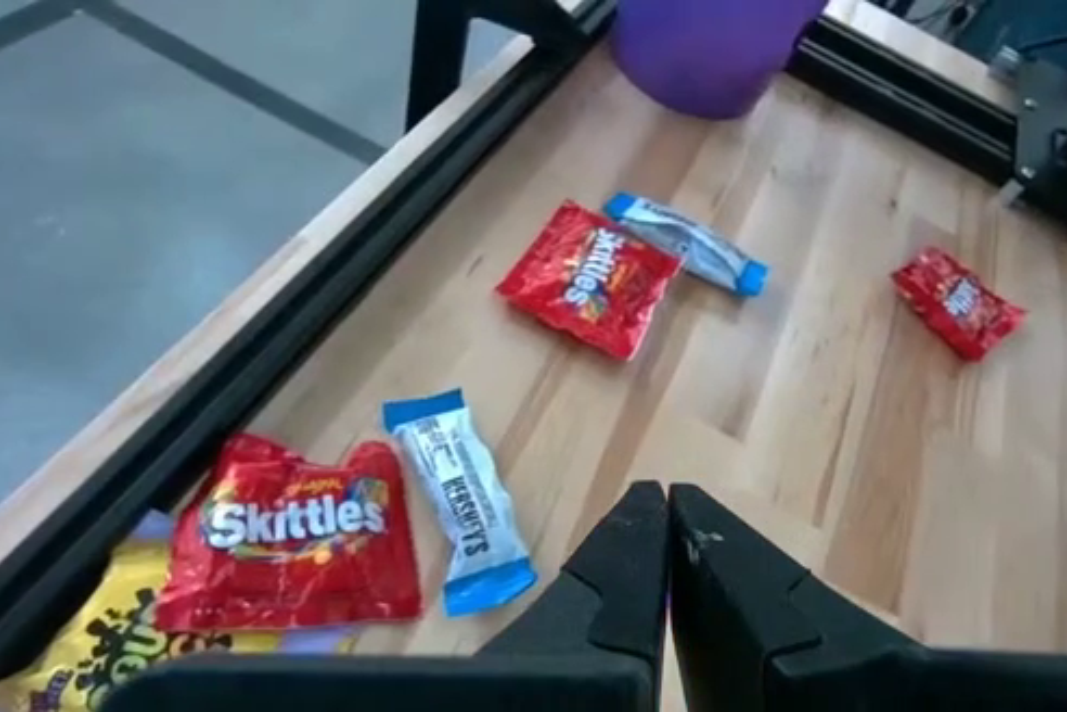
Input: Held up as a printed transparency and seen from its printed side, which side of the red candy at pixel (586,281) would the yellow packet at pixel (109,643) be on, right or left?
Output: Left
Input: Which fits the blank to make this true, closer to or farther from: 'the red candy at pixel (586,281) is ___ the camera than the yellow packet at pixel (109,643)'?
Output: Farther from
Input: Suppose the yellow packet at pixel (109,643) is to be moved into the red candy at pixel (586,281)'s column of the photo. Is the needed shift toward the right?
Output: Yes
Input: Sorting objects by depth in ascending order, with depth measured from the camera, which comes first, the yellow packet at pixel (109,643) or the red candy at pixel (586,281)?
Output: The yellow packet
